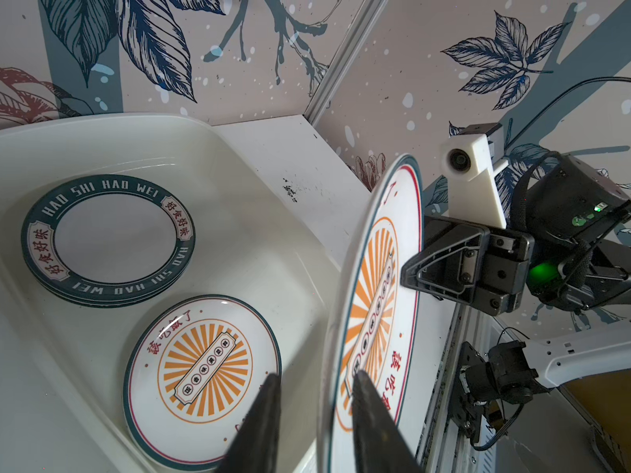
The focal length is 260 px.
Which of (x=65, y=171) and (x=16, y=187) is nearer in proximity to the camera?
(x=16, y=187)

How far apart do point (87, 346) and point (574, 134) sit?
2.916 feet

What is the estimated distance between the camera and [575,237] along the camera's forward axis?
249mm

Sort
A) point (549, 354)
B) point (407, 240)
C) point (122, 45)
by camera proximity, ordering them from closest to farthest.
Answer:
point (407, 240)
point (122, 45)
point (549, 354)

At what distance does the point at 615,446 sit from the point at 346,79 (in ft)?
4.124

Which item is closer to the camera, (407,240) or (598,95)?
(407,240)

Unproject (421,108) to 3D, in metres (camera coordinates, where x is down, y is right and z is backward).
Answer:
(-0.319, 0.282, -0.702)

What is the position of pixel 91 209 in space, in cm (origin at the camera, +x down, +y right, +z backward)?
(-3.5, -30.0, -35.5)

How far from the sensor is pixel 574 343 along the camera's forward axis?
0.442 metres

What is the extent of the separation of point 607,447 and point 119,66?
1388 millimetres

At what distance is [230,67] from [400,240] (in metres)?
0.551

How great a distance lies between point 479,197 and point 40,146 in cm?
48.4

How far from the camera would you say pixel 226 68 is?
21.31 inches

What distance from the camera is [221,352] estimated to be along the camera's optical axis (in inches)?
13.86

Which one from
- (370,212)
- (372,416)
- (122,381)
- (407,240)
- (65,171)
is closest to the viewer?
(372,416)

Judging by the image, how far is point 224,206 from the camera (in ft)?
1.593

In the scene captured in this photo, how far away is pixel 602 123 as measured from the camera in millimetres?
521

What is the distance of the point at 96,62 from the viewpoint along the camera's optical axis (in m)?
0.376

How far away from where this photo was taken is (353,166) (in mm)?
889

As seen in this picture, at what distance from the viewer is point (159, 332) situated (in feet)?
1.060

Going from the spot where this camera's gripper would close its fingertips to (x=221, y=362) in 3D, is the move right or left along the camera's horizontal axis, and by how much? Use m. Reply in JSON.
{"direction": "left", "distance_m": 0.122}

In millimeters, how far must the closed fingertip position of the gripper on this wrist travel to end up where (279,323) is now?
350

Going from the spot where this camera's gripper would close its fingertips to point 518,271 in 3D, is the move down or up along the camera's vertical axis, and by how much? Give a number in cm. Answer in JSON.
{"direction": "up", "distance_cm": 2.2}

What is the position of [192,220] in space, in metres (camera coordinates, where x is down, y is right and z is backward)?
(-0.023, -0.189, -0.409)

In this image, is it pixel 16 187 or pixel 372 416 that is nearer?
pixel 372 416

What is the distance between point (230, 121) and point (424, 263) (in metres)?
0.613

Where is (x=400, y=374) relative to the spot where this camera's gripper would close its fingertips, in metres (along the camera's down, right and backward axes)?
(0.048, 0.063, -0.104)
